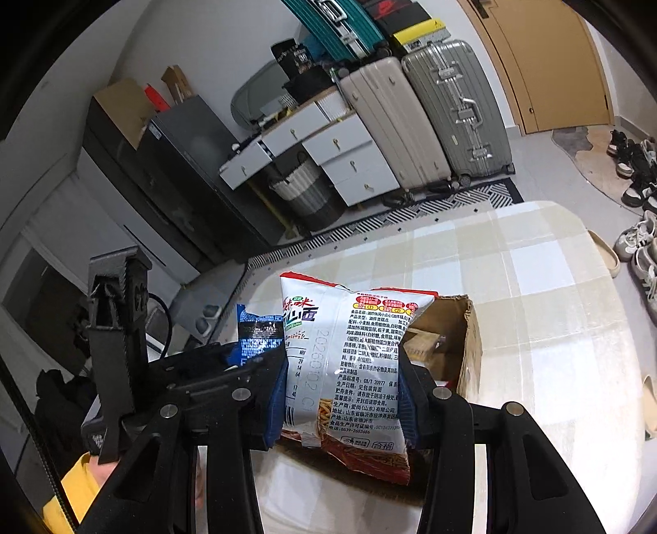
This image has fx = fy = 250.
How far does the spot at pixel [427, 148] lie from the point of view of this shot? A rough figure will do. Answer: 113 centimetres
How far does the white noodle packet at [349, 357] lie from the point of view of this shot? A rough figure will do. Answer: 10 centimetres
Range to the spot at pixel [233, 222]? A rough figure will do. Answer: 197 centimetres
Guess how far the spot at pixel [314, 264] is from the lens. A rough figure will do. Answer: 54 centimetres
